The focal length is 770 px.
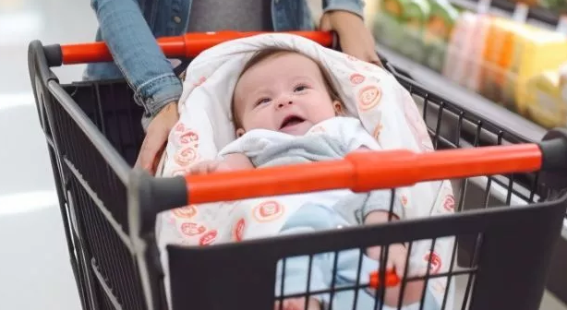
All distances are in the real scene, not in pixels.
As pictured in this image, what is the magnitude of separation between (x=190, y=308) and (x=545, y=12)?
221 centimetres

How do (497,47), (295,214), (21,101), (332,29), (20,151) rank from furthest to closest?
(21,101)
(20,151)
(497,47)
(332,29)
(295,214)

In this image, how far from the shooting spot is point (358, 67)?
154 cm

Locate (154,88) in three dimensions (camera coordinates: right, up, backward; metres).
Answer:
(-0.23, 0.12, -1.38)

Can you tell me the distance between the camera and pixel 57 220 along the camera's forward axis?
275 centimetres

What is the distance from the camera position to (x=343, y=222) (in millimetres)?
1144

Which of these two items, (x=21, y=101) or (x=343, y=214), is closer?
(x=343, y=214)

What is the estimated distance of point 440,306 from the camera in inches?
41.1

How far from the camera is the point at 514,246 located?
0.91 metres

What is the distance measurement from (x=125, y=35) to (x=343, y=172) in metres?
0.72

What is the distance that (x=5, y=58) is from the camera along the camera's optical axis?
16.1 feet

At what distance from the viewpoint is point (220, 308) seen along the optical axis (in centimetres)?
80

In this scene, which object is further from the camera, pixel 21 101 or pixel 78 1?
pixel 78 1

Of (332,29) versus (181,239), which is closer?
(181,239)

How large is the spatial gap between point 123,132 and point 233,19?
40cm

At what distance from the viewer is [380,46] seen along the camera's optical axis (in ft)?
12.0

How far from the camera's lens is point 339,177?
2.70ft

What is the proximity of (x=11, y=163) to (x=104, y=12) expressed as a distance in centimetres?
199

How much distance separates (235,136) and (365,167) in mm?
780

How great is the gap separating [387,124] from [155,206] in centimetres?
76

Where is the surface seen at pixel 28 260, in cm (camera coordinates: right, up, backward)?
(-83, -34, -249)

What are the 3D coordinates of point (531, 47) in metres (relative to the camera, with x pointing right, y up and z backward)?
(0.85, 0.37, -2.64)

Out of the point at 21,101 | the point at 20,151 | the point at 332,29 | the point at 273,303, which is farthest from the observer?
the point at 21,101
